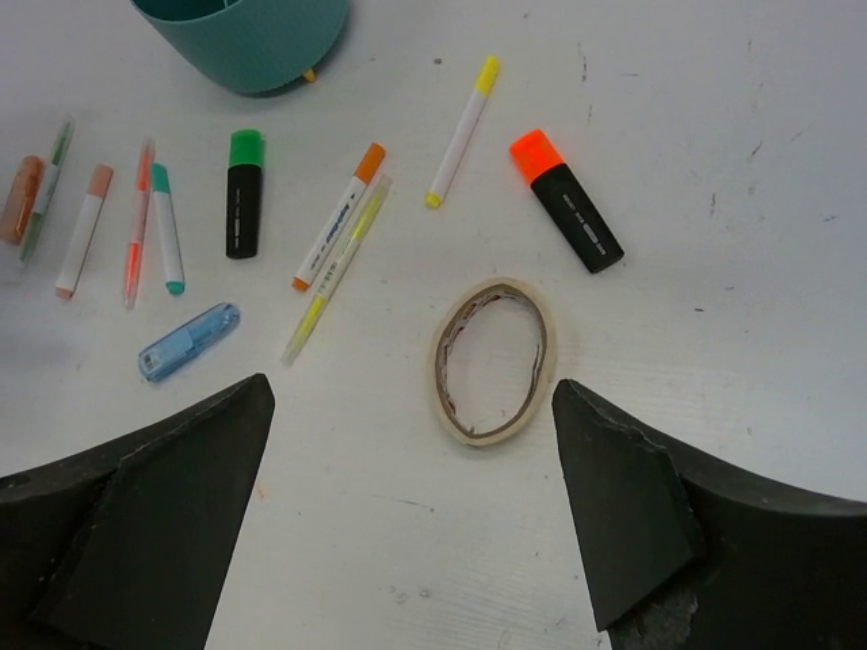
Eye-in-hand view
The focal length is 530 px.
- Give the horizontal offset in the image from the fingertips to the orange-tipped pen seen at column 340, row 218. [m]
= left 0.06
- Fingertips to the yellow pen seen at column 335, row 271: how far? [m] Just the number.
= 0.24
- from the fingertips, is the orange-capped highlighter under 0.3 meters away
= Yes
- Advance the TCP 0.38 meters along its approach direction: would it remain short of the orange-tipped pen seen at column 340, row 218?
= No
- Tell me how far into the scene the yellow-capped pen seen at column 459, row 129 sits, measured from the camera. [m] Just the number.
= 0.39
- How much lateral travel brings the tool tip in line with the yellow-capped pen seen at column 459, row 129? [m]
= right 0.02
